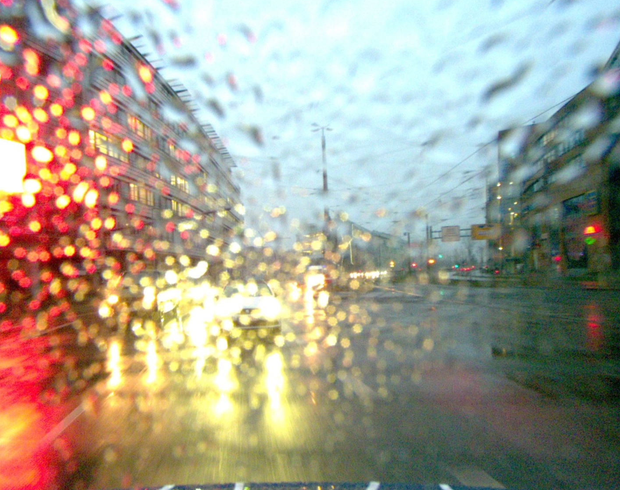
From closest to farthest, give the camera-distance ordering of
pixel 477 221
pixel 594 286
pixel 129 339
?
pixel 129 339 < pixel 594 286 < pixel 477 221

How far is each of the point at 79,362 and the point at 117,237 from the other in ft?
91.0

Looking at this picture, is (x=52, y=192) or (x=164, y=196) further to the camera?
(x=164, y=196)

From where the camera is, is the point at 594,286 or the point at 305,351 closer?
the point at 305,351

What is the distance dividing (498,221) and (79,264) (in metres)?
53.1

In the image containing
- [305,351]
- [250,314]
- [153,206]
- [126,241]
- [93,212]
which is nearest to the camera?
[305,351]

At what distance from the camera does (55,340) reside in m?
10.2

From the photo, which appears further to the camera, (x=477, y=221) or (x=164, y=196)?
(x=477, y=221)

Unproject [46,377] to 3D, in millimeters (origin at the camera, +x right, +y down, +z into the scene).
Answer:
(-4702, 2330, 6192)

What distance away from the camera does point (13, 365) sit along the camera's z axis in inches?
279

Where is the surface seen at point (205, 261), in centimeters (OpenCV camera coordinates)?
(-1638, 250, 5858)

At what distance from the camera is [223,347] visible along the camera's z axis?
9.31 m

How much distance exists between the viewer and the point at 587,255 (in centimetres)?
5876

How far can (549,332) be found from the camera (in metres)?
10.2

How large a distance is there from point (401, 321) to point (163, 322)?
7.92 m

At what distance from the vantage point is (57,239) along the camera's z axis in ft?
86.0

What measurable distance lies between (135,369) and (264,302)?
468cm

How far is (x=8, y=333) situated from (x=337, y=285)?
29.9 metres

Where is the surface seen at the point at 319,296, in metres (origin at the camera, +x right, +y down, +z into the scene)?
(0.24, 3.00, 23.33)

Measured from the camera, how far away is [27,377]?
6.16 metres

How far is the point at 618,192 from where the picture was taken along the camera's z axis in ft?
189

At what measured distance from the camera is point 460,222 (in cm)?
6055

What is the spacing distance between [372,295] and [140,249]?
2261cm
